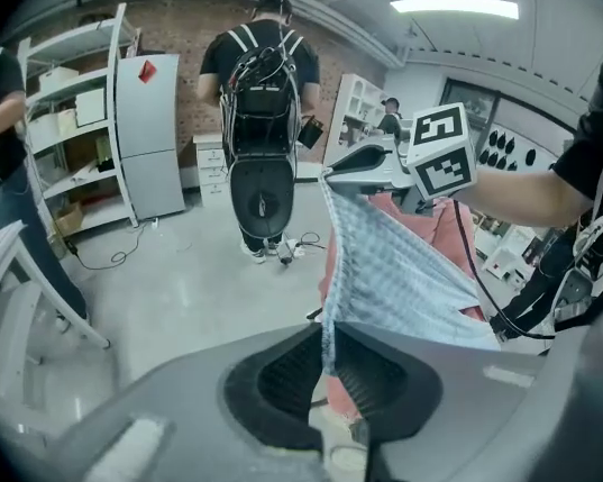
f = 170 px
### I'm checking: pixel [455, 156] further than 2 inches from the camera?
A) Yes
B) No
A)

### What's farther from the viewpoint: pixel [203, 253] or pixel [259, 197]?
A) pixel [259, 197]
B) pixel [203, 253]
B)

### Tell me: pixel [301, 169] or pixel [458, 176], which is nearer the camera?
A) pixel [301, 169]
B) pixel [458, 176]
B)

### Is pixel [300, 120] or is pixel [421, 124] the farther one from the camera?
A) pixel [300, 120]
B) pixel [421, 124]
A)

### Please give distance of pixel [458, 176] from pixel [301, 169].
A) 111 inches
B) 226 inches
A)

